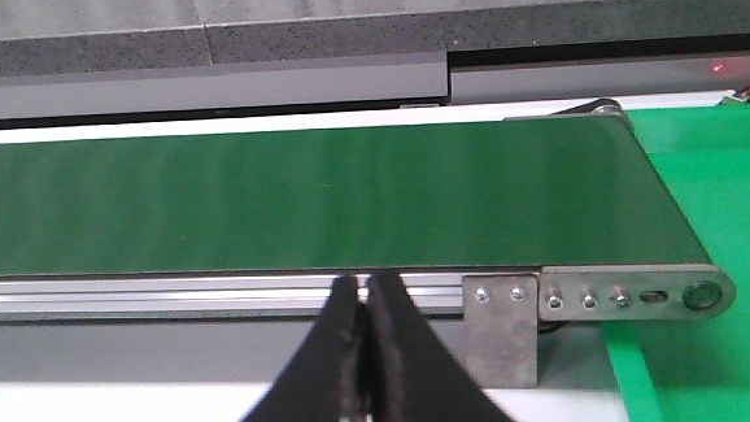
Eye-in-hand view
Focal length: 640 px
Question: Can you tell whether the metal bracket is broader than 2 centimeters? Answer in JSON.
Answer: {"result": true}

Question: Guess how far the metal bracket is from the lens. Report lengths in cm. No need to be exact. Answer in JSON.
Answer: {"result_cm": 30}

